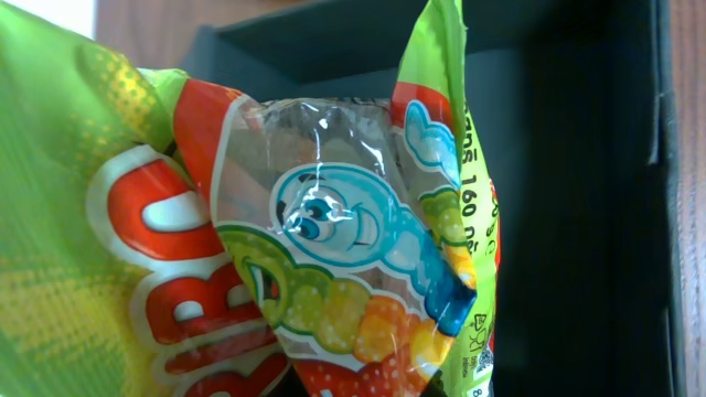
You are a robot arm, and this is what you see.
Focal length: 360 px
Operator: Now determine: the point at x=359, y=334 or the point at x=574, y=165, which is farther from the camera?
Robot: the point at x=574, y=165
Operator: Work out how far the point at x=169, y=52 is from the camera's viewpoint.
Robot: approx. 31.3 cm
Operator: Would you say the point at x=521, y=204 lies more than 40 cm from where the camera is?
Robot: no
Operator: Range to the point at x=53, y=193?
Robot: approx. 6.2 cm
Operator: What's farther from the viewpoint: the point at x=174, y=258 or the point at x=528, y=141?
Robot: the point at x=528, y=141
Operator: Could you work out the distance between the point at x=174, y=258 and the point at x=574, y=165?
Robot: approx. 17.3 cm
